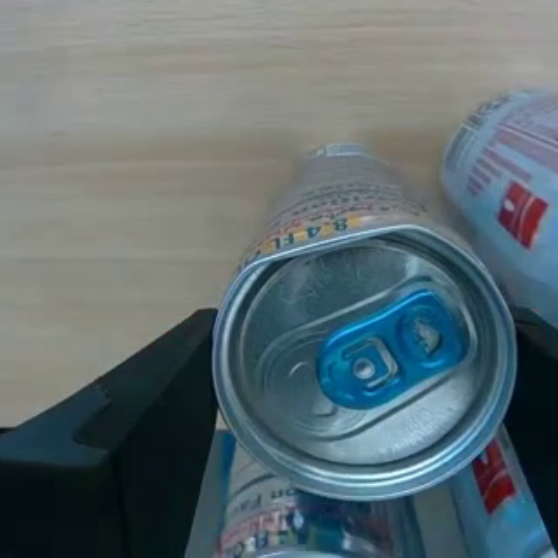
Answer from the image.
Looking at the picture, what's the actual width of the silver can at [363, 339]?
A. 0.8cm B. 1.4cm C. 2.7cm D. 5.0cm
D. 5.0cm
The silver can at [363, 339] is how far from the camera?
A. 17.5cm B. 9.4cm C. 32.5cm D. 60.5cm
B. 9.4cm
